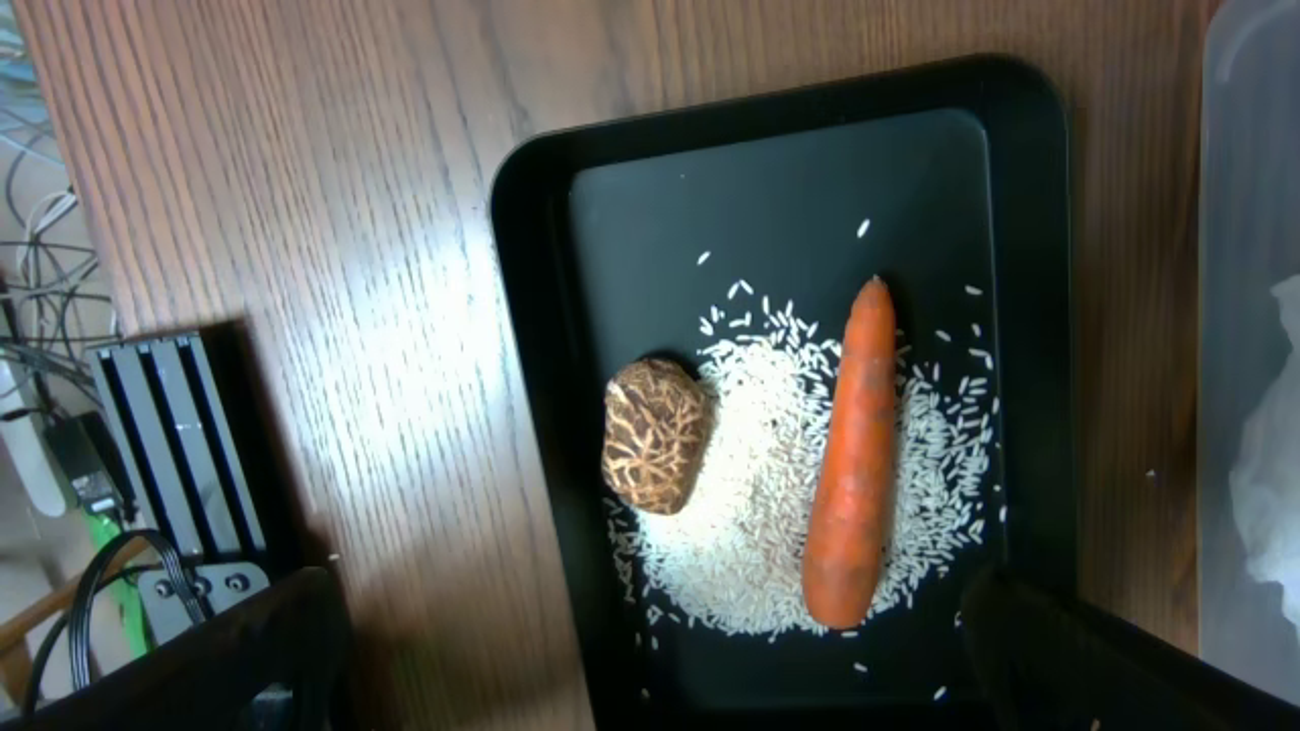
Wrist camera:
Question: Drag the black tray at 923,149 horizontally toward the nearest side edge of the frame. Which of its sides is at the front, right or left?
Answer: right

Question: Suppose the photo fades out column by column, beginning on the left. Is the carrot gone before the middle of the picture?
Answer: no

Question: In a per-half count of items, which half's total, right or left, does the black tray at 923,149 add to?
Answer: right

